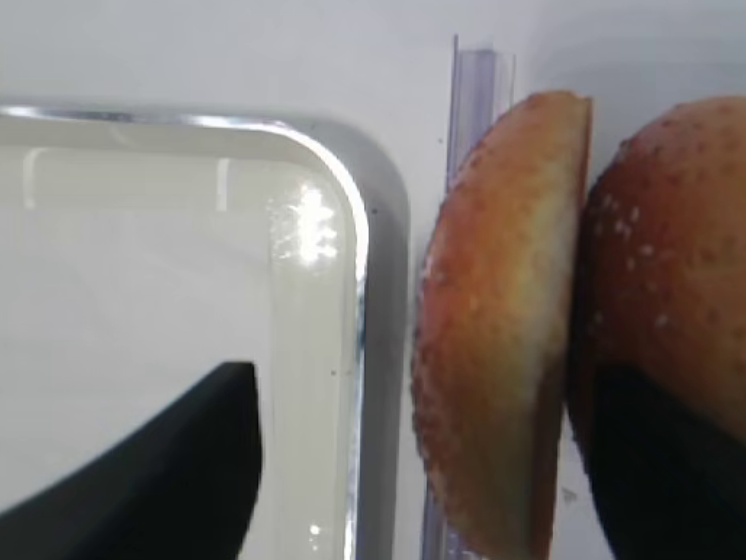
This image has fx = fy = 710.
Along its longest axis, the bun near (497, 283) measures 8 cm.
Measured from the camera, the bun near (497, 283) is 11 cm away.
